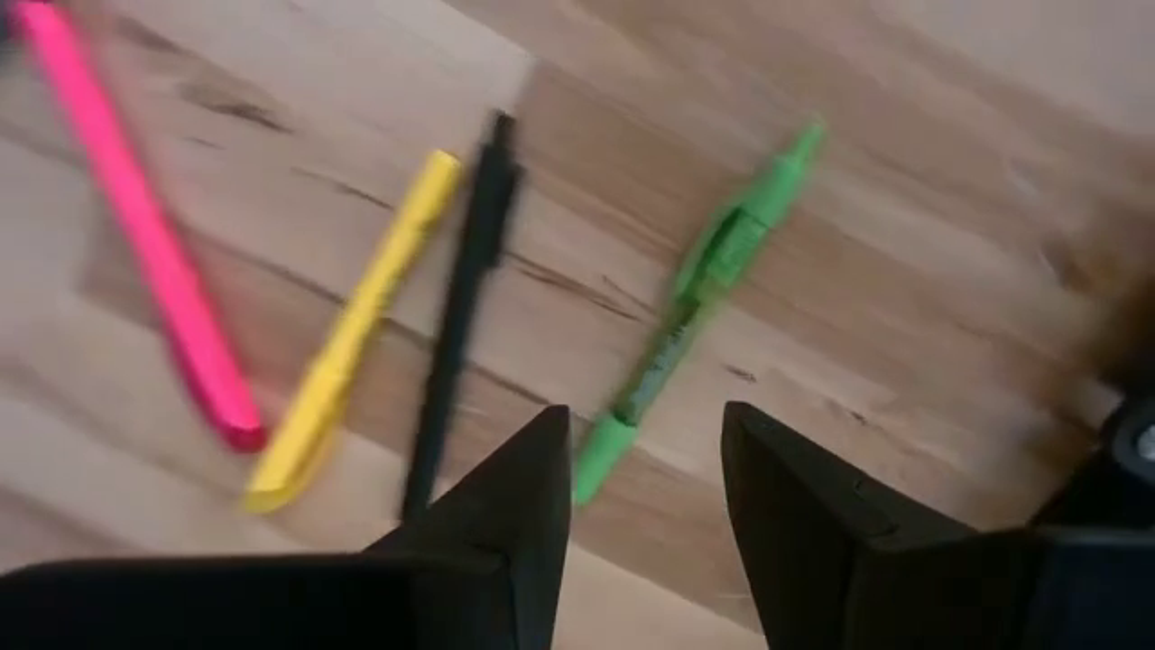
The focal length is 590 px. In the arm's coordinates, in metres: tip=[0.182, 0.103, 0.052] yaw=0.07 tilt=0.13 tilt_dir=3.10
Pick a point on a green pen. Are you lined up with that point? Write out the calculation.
Green pen: pixel (695, 325)
Going straight down, the gripper lands at: (654, 311)
Offset right in the image: about 0.013 m
Offset up in the image: about -0.003 m
Image right, in the arm's axes = (cos(yaw), sin(yaw)) = (cos(0.07), sin(0.07)) = (0.998, 0.070)
Image up, in the arm's axes = (-sin(yaw), cos(yaw)) = (-0.070, 0.998)
Move = offset right * image right + offset up * image up = 0.013 * (0.998, 0.070) + (-0.003) * (-0.070, 0.998) = (0.013, -0.002) m
Goal = tip + move = (0.182, 0.103) + (0.013, -0.002) = (0.195, 0.101) m
Distance to move = sqrt(0.013^2 + (-0.002)^2) = 0.013 m
Lined up (within 0.02 m)? 0.013 < 0.02, so yes
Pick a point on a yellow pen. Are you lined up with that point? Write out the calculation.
Yellow pen: pixel (352, 352)
Going straight down, the gripper lands at: (654, 311)
Offset right in the image: about -0.091 m
Offset up in the image: about -0.014 m
Image right, in the arm's axes = (cos(yaw), sin(yaw)) = (cos(0.07), sin(0.07)) = (0.998, 0.070)
Image up, in the arm's axes = (-sin(yaw), cos(yaw)) = (-0.070, 0.998)
Move = offset right * image right + offset up * image up = -0.091 * (0.998, 0.070) + (-0.014) * (-0.070, 0.998) = (-0.090, -0.020) m
Goal = tip + move = (0.182, 0.103) + (-0.090, -0.020) = (0.092, 0.083) m
Distance to move = sqrt((-0.090)^2 + (-0.020)^2) = 0.092 m
Lined up (within 0.02 m)? 0.092 >= 0.02, so no
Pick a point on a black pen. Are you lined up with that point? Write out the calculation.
Black pen: pixel (459, 287)
Going straight down, the gripper lands at: (654, 311)
Offset right in the image: about -0.057 m
Offset up in the image: about 0.007 m
Image right, in the arm's axes = (cos(yaw), sin(yaw)) = (cos(0.07), sin(0.07)) = (0.998, 0.070)
Image up, in the arm's axes = (-sin(yaw), cos(yaw)) = (-0.070, 0.998)
Move = offset right * image right + offset up * image up = -0.057 * (0.998, 0.070) + 0.007 * (-0.070, 0.998) = (-0.057, 0.003) m
Goal = tip + move = (0.182, 0.103) + (-0.057, 0.003) = (0.125, 0.106) m
Distance to move = sqrt((-0.057)^2 + 0.003^2) = 0.057 m
Lined up (within 0.02 m)? 0.057 >= 0.02, so no
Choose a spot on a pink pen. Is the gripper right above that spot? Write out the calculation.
Pink pen: pixel (147, 253)
Going straight down, the gripper lands at: (654, 311)
Offset right in the image: about -0.151 m
Offset up in the image: about 0.016 m
Image right, in the arm's axes = (cos(yaw), sin(yaw)) = (cos(0.07), sin(0.07)) = (0.998, 0.070)
Image up, in the arm's axes = (-sin(yaw), cos(yaw)) = (-0.070, 0.998)
Move = offset right * image right + offset up * image up = -0.151 * (0.998, 0.070) + 0.016 * (-0.070, 0.998) = (-0.152, 0.005) m
Goal = tip + move = (0.182, 0.103) + (-0.152, 0.005) = (0.030, 0.108) m
Distance to move = sqrt((-0.152)^2 + 0.005^2) = 0.152 m
Lined up (within 0.02 m)? 0.152 >= 0.02, so no
